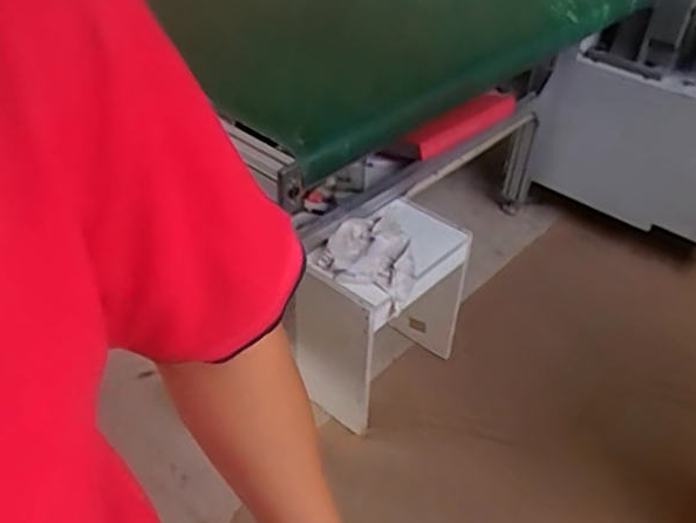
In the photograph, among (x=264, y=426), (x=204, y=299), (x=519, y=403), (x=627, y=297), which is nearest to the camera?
(x=204, y=299)

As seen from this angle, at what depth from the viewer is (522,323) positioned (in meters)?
2.22

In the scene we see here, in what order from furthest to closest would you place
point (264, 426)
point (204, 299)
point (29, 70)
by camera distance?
point (264, 426) → point (204, 299) → point (29, 70)

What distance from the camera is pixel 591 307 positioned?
89.56 inches

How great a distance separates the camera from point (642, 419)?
193.1 centimetres

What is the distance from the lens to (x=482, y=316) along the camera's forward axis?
2.22 metres

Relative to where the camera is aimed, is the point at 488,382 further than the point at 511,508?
Yes

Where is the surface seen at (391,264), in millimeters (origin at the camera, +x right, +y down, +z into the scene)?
(103, 7, 1560)

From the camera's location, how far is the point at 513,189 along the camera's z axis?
103.66 inches

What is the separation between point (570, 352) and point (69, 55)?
211.6cm

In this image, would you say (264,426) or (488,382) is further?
(488,382)

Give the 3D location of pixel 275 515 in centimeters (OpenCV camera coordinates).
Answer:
(-5.1, 18.0, 46.8)

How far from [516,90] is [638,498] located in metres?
1.39

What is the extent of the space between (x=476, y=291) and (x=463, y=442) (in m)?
0.64

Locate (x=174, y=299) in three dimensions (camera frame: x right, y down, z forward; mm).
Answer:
(-85, 19, 322)

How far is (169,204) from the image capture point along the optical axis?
0.28 m

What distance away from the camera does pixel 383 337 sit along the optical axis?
6.769 ft

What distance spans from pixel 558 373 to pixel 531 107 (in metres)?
0.93

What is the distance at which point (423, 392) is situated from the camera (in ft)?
6.25

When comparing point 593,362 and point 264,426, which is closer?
point 264,426

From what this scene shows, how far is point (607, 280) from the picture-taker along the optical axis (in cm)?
236.1

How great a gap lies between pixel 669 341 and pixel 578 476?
2.180 feet

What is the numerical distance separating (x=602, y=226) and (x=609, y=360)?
62.8cm
